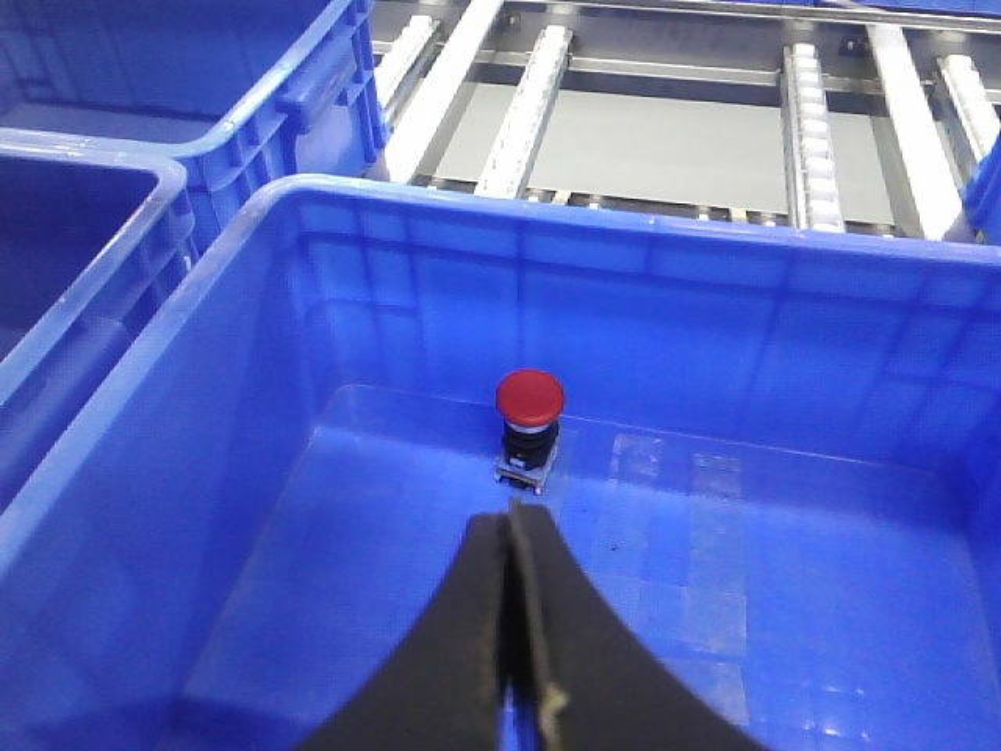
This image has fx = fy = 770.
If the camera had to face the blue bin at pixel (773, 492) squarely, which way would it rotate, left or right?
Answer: right
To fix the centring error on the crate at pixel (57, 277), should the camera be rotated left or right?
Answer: left
